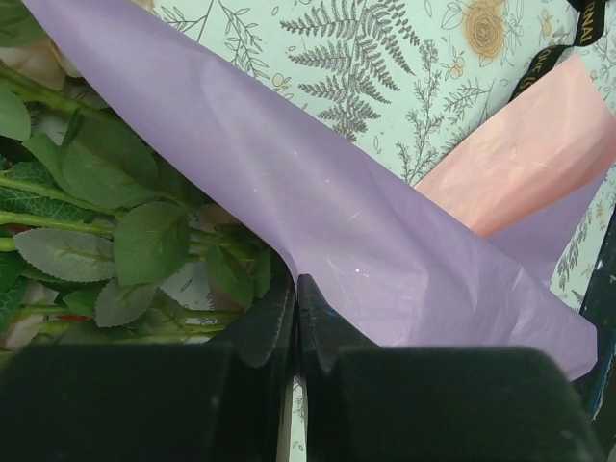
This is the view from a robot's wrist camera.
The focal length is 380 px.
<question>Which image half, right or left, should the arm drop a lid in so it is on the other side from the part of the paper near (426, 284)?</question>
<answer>left</answer>
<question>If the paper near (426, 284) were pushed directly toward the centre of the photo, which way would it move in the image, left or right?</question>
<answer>left</answer>
